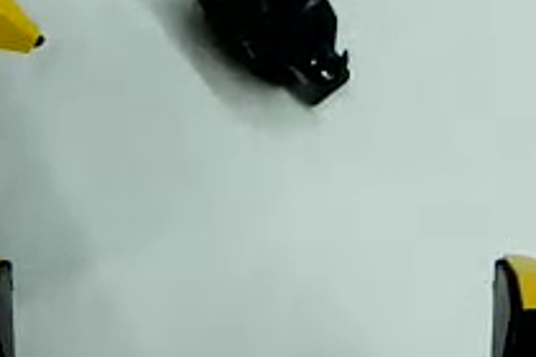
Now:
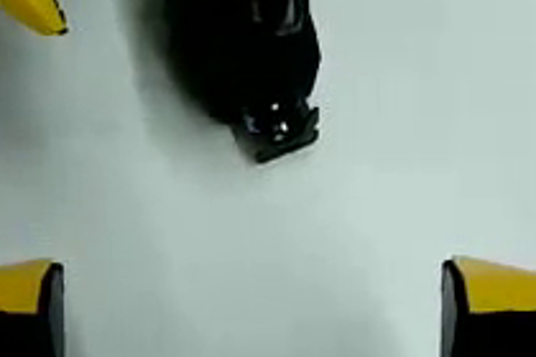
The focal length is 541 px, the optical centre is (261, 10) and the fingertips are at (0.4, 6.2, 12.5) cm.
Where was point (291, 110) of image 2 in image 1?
[326, 61]
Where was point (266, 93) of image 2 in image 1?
[303, 54]
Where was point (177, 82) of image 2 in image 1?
[234, 68]
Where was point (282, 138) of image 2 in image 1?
[327, 81]
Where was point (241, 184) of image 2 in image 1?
[302, 126]
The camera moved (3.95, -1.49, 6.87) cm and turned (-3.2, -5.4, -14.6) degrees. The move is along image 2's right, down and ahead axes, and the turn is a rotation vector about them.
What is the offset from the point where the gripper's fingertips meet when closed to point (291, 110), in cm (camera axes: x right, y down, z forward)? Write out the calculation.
In image 1: (326, 61)
Lens distortion: small
With the camera's turn undone = (326, 61) rotated by (3.2, 5.4, 14.6) degrees = (366, 53)
Parallax in x = 366 − 291 = 75 px
Pixels from centre = 366 − 261 = 105 px
Depth = (focal length × move right − pixels from centre × move ahead) ÷ parallax = (541 × 3.95 − 105 × 6.87) ÷ 75 = (2136.95 − 721.35) ÷ 75 = 1415.6 ÷ 75 = 18.9 cm
Right of the camera = (x − centre x) × depth ÷ focal length = (291 − 261) × 18.9 ÷ 541 = 1.0 cm
Down from the camera = (y − centre y) × depth ÷ focal length = (110 − 10) × 18.9 ÷ 541 = 3.5 cm
From the fingertips = (right, down, depth) − fingertips = (1.0, 3.5, 18.9) − (0.4, 6.2, 12.5) = (0.6, -2.7, 6.4) cm
Would closing now pinch that exact spot? no
